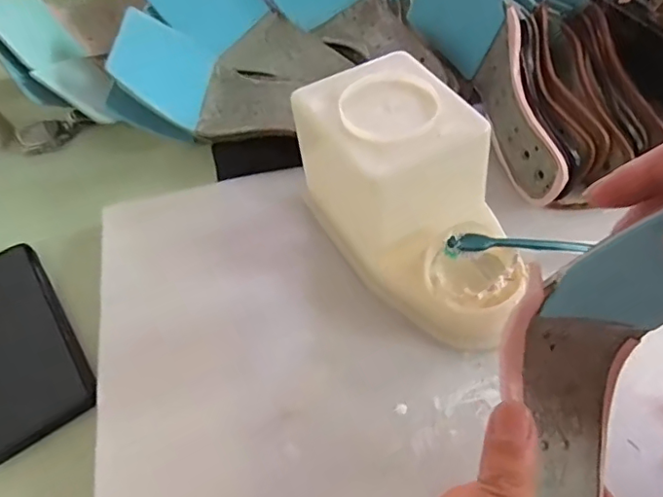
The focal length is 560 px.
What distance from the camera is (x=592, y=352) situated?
0.235 meters

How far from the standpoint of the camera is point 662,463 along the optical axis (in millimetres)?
308

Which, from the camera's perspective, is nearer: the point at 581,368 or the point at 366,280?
the point at 581,368

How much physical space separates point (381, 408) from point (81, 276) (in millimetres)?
269

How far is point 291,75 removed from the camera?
537 mm

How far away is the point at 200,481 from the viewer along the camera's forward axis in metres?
0.351

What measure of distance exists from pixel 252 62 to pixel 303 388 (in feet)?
1.060

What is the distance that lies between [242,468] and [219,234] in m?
0.185

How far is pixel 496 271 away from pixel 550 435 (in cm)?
17.5

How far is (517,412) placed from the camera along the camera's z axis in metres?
0.203

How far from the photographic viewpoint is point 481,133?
0.355m

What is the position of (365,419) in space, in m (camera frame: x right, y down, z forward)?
(0.023, 0.109, 0.358)

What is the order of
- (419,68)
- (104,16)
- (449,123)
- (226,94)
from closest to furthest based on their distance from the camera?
(449,123), (419,68), (226,94), (104,16)

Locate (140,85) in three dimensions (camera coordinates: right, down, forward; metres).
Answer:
(-0.157, -0.139, 0.509)

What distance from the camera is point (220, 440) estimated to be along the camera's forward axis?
1.201 feet

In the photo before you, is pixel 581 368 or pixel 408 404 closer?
pixel 581 368

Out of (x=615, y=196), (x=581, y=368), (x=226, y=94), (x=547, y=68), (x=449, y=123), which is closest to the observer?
(x=615, y=196)

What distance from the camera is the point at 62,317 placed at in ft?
1.515

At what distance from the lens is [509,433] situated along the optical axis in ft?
0.656

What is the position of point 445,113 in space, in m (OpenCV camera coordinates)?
(0.076, -0.090, 0.363)

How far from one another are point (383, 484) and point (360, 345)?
94 mm

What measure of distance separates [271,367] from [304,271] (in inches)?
3.04

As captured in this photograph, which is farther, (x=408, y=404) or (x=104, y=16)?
(x=104, y=16)
